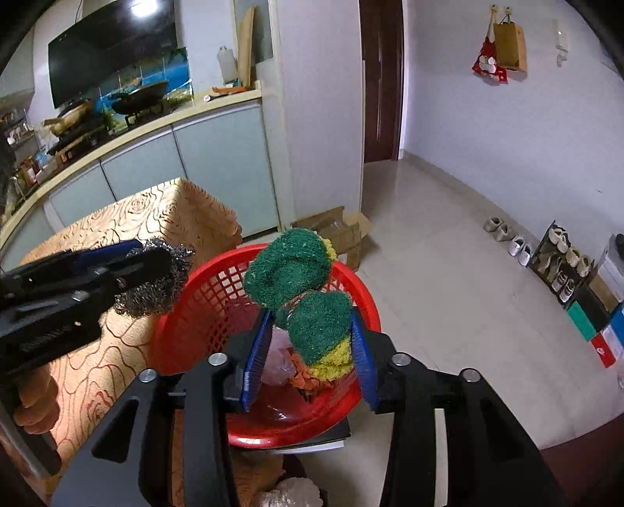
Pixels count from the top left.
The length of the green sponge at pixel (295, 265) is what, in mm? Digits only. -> 46
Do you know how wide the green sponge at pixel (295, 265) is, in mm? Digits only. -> 28
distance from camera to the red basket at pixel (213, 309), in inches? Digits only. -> 10.4
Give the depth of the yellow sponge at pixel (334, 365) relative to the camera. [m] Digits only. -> 0.098
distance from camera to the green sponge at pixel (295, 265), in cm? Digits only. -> 11.2
